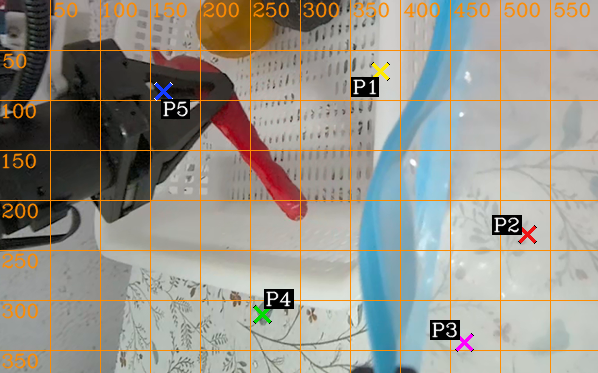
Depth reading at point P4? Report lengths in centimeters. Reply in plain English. 46.2 cm, roughly.
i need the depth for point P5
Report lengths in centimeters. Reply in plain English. Roughly 34.2 cm from the viewpoint.
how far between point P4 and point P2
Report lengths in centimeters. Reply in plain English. About 26.4 cm, straight-line.
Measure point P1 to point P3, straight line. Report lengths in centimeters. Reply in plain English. It comes to 16.3 cm.
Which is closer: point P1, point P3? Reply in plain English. Going with point P1.
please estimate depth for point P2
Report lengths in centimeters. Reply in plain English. It's roughly 26.1 cm from the lens.
